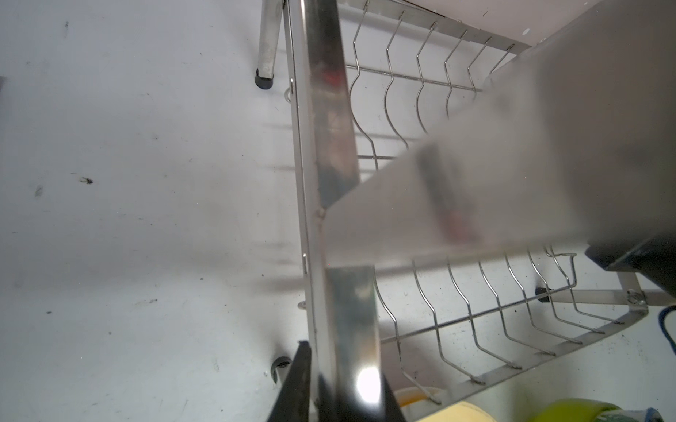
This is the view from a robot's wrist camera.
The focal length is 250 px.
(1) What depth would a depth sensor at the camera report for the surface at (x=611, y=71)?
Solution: About 3.8 centimeters
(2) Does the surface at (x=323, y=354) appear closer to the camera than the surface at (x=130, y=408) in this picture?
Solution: Yes
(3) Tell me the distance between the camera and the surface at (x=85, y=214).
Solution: About 15.5 centimeters
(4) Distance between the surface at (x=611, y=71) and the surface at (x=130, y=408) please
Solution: About 23.7 centimeters
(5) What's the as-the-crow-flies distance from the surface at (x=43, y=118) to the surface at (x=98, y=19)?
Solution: About 8.3 centimeters
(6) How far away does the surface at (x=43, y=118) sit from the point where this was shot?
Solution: About 15.6 centimeters
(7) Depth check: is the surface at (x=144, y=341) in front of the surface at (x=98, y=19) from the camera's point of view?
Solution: Yes
